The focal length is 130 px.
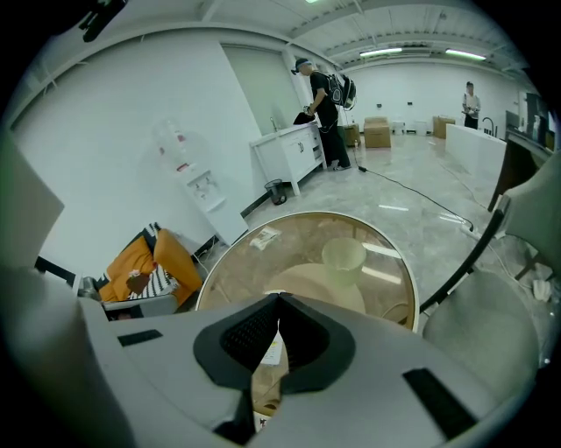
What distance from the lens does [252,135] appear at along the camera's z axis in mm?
1527

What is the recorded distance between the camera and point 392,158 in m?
1.70

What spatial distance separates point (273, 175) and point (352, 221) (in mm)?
1527

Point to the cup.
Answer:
(344, 254)

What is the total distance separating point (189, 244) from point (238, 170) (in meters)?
1.05

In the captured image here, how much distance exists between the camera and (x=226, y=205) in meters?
1.22

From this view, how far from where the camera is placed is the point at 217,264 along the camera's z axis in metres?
0.48

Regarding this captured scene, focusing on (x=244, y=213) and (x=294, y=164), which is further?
(x=244, y=213)

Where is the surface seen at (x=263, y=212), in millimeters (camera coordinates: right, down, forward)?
(-226, -219, 1701)

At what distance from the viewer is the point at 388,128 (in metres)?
1.92

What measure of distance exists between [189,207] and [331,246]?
145.1cm

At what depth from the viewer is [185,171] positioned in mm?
901

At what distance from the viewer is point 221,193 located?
116.8 centimetres

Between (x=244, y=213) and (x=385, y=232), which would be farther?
(x=244, y=213)

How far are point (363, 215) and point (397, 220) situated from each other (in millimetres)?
282

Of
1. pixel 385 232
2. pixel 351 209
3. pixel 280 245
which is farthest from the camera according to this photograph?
pixel 351 209

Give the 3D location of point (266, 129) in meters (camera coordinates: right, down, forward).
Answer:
(-0.228, -1.543, 1.751)

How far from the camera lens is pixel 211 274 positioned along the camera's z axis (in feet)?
1.48
